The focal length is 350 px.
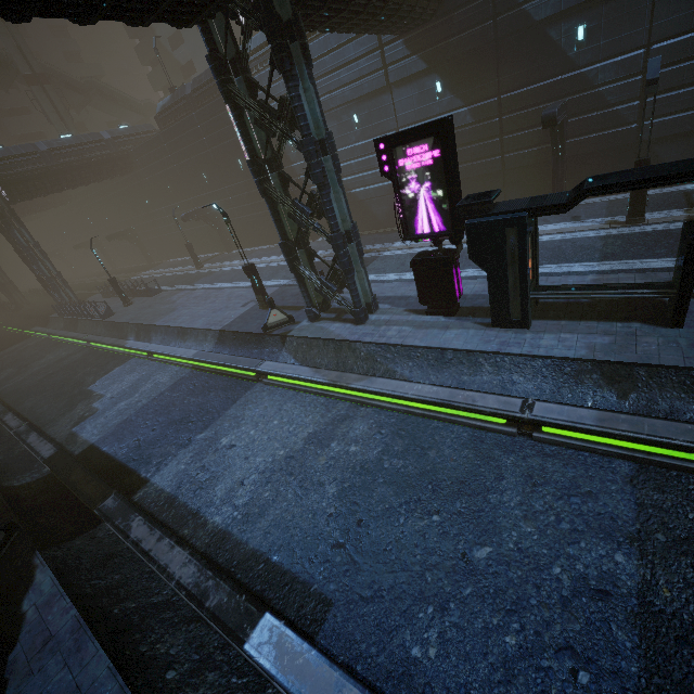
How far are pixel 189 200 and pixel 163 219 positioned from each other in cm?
682

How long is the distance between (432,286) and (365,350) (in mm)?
3277

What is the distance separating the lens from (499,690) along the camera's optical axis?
516 cm

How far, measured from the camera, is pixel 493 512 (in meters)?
7.35

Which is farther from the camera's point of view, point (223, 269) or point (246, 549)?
point (223, 269)

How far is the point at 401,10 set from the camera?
590 inches

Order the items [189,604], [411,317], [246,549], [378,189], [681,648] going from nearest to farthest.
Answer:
[681,648]
[189,604]
[246,549]
[411,317]
[378,189]

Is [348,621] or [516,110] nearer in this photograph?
[348,621]

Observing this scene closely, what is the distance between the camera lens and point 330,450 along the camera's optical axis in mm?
10195

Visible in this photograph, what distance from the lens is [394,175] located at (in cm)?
1081

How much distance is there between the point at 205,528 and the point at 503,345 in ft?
31.8

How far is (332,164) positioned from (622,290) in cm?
936

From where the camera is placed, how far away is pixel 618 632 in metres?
5.30

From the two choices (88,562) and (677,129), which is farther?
(677,129)

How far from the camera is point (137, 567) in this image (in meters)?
8.62

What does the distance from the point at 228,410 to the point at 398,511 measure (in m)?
8.14

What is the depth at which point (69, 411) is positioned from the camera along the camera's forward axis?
1761 cm

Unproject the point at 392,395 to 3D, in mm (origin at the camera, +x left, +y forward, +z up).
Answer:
(-1360, 10484, -1458)

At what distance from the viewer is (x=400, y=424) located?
33.7 feet

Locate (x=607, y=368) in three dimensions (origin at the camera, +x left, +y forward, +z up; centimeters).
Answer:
(-646, 859, -52)

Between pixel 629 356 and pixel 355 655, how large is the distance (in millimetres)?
8812

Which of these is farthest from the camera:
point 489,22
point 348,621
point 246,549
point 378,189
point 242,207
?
point 242,207

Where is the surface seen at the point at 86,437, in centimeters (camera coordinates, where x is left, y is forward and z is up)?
(1123, 1494, -390)
